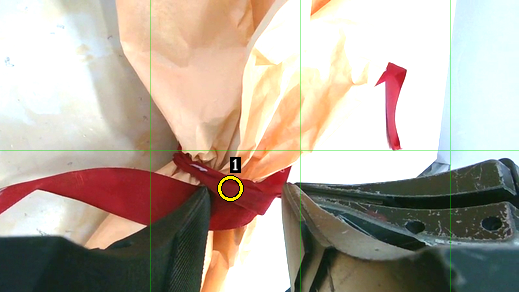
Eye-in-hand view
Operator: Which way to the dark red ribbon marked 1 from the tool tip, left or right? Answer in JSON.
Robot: {"result": "left"}
